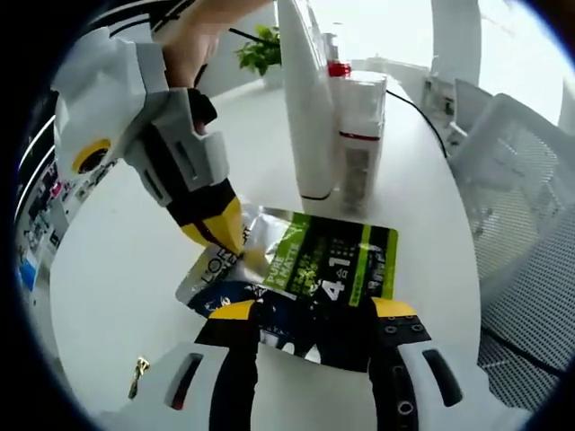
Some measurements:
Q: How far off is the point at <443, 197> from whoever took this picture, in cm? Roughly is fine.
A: 18 cm or so.
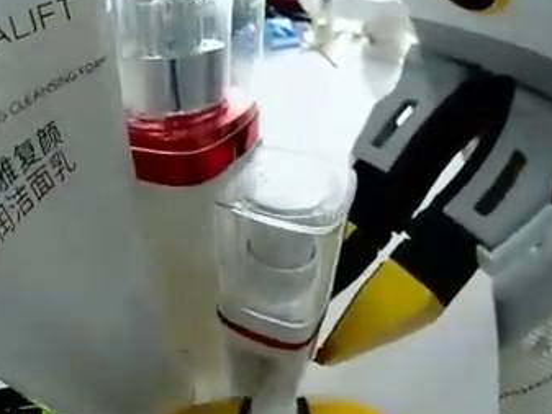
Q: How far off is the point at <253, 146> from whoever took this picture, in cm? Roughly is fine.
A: 9 cm or so.
